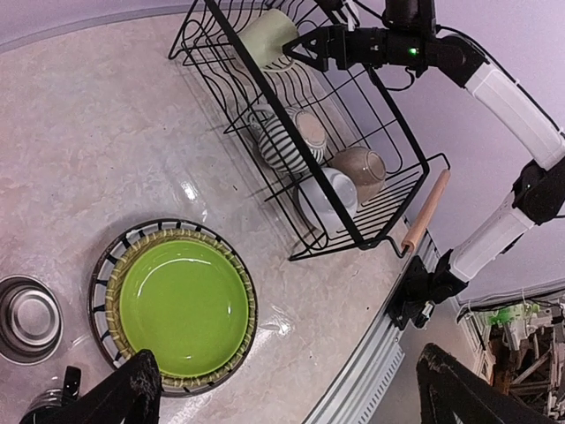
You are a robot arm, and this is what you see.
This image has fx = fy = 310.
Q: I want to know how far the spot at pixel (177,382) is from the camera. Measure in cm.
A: 28.6 cm.
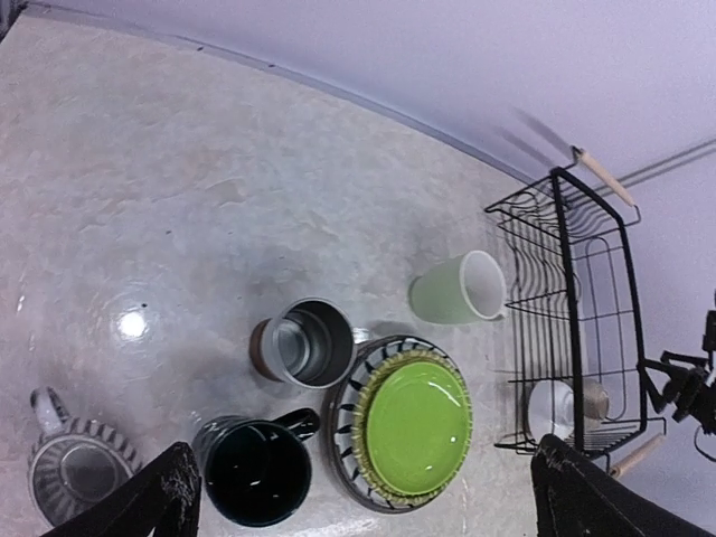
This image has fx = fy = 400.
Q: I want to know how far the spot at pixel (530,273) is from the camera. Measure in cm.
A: 69.0 cm.
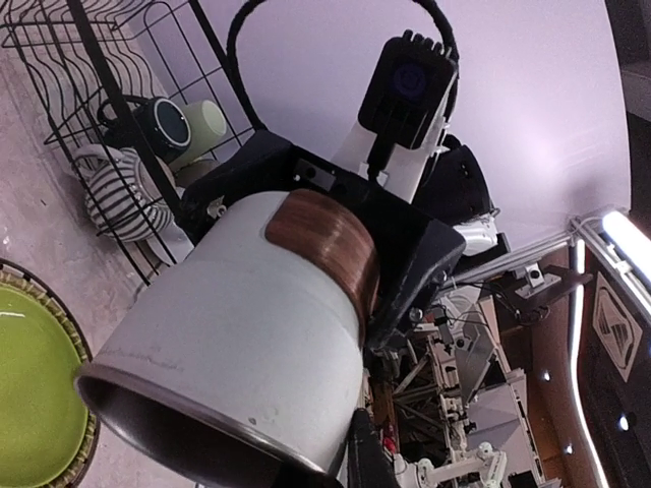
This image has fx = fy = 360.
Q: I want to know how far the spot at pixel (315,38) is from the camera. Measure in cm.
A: 59.2 cm.
